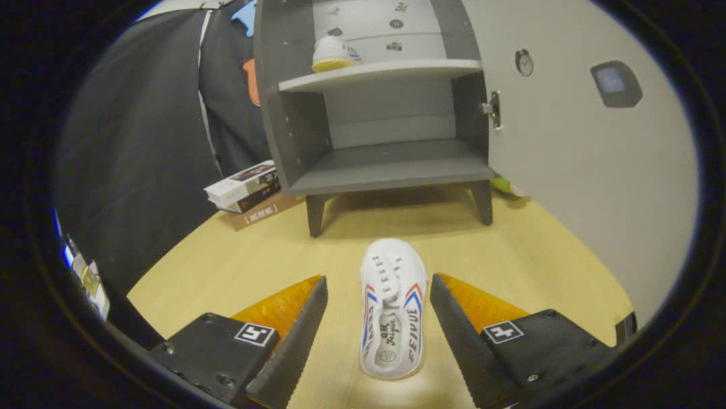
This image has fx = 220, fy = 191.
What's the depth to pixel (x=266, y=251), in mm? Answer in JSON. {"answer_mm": 386}
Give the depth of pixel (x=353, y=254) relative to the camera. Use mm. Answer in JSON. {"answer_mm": 345}
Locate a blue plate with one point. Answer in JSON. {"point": null}
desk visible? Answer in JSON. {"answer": true}
